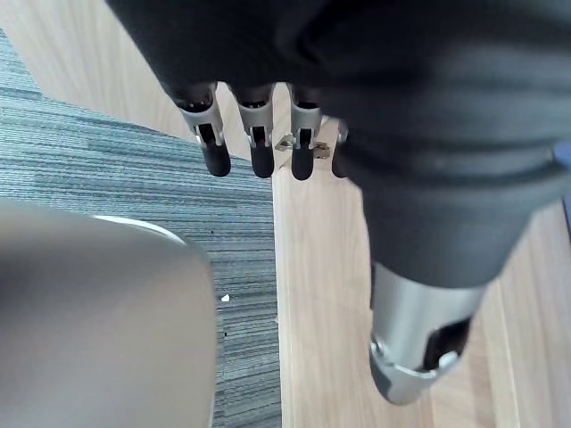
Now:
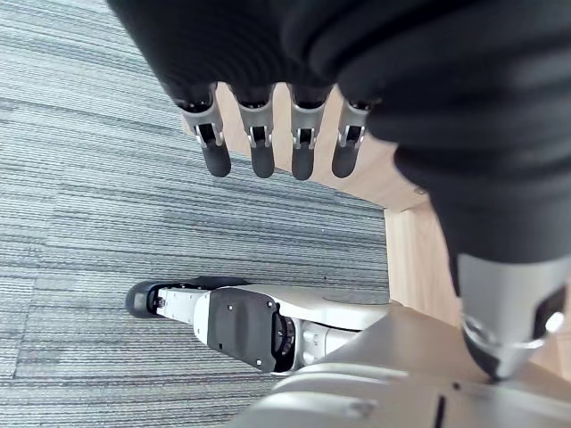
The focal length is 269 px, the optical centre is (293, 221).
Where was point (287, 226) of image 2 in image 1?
[172, 187]
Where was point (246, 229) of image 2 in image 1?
[127, 190]
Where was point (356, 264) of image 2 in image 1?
[243, 218]
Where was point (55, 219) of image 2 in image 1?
out of view
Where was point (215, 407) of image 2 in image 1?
hidden
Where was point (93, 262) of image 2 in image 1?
out of view
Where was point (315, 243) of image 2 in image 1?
[202, 201]
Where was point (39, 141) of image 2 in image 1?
out of view
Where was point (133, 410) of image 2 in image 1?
hidden
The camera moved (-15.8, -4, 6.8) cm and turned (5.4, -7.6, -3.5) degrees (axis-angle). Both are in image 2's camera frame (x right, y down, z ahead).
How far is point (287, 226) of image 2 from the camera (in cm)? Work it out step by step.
In image 1: (172, 187)
Lens distortion: small
With the camera's turn undone = (172, 187) rotated by (-5.4, 7.6, 3.5) degrees = (215, 208)
Disparity in x = 215 - 287 = -72 px
Pixels from centre = 215 - 293 = -78 px
Depth = (focal length × move right - pixels from centre × move ahead) / disparity = (269 × (-15.8) - (-78) × 6.8) / (-72) = (-4250.2 - (-530.4)) / (-72) = -3719.8 / (-72) = 51.7 cm
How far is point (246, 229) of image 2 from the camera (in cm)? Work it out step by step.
In image 1: (127, 190)
Lens distortion: small
With the camera's turn undone = (127, 190) rotated by (-5.4, 7.6, 3.5) degrees = (175, 208)
Disparity in x = 175 - 246 = -71 px
Pixels from centre = 175 - 293 = -118 px
Depth = (focal length × move right - pixels from centre × move ahead) / disparity = (269 × (-15.8) - (-118) × 6.8) / (-71) = (-4250.2 - (-802.4)) / (-71) = -3447.8 / (-71) = 48.6 cm
